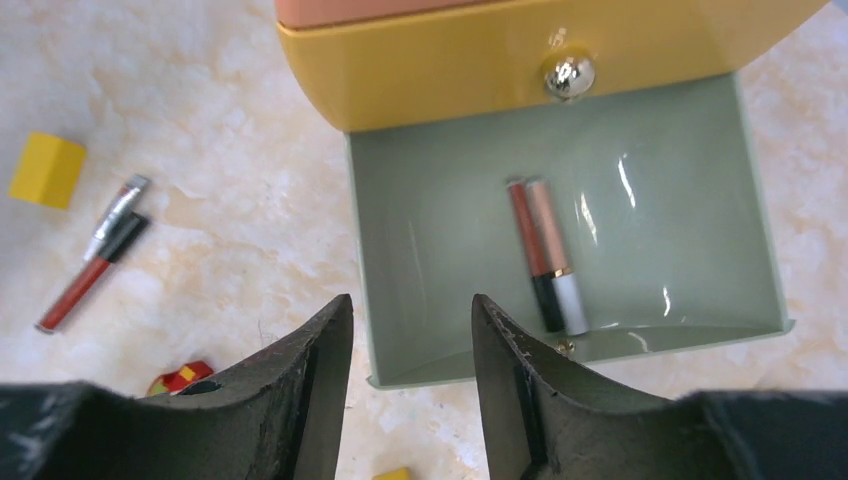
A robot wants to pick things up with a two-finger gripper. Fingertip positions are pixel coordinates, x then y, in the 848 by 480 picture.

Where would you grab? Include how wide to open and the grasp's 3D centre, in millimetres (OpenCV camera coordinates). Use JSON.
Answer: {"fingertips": [[24, 206], [94, 143]], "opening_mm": 69, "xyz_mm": [-277, -52, 324]}

